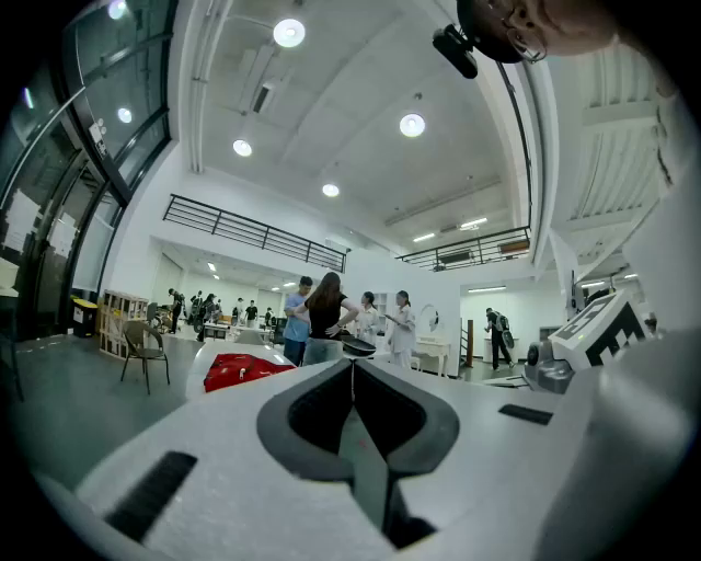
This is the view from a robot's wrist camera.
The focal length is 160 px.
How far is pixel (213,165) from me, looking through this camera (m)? 3.583m
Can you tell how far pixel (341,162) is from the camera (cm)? 455.0cm
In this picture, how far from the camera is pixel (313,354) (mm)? 1364mm
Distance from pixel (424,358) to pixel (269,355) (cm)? 304.6cm
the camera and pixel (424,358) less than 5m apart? yes
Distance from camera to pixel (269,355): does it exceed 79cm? yes
